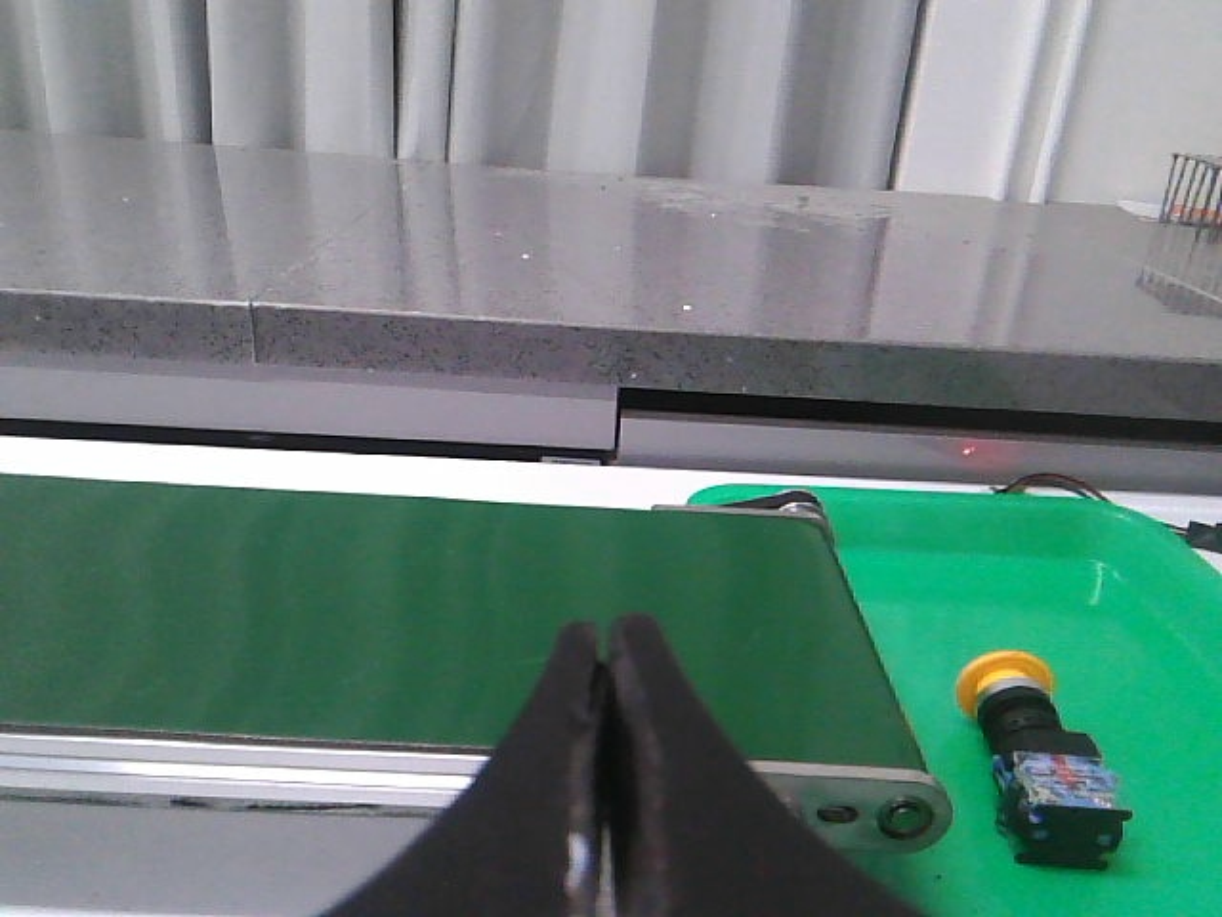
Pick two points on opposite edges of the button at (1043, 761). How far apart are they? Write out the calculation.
Actual size ≈ 3.8 cm
Endpoints: (998, 783), (1091, 739)
Size in pixels = √((1091 − 998)² + (783 − 739)²) = 103 px
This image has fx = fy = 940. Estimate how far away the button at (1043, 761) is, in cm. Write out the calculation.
Depth = focal length × actual size / size in pixels = 940 × 3.8 / 103 = 34.7 cm
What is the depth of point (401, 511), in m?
0.392
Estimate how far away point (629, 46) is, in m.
1.051
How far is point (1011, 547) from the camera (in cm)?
52.0
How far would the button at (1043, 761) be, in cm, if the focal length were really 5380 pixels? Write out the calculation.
Depth = focal length × actual size / size in pixels = 5380 × 3.8 / 103 = 198.5 cm
